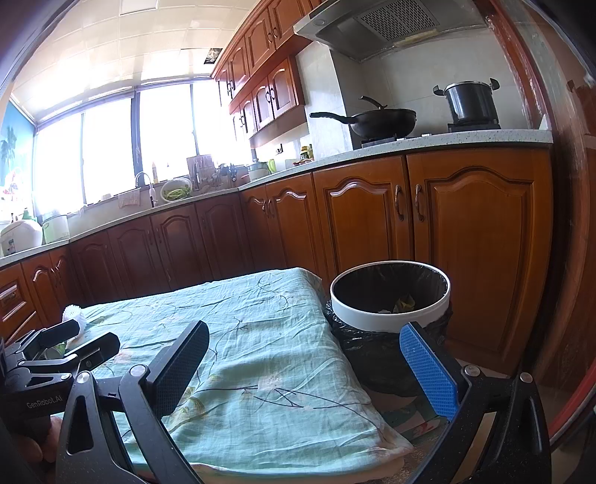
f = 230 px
Which is the far one, pixel (474, 209) or pixel (178, 188)? -> Pixel (178, 188), it's more distant.
Which is nearest the camera out of pixel (214, 78) and pixel (330, 239)? -> It's pixel (330, 239).
Farther one, pixel (334, 337) or pixel (481, 325)? -> Pixel (481, 325), it's more distant.
Pixel (231, 204) — depth? No need to be exact. -> It's about 168 centimetres away.
Using depth, how far is pixel (474, 209) from pixel (481, 325)? No need to be exact. -> roughly 36 centimetres
